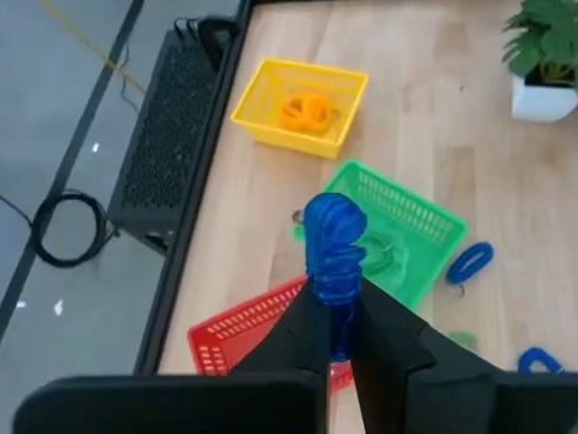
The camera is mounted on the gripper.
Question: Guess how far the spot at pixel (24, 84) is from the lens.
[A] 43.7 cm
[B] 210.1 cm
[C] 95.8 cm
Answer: B

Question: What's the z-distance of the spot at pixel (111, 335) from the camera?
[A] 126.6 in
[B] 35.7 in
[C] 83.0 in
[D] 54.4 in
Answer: D

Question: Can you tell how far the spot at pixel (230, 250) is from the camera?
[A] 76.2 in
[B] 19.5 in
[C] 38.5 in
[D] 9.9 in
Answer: B

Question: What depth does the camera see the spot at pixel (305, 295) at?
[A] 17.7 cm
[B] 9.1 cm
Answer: B

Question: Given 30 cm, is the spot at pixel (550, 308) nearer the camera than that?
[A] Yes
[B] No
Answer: B

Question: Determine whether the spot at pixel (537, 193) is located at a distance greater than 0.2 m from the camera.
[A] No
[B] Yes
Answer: B

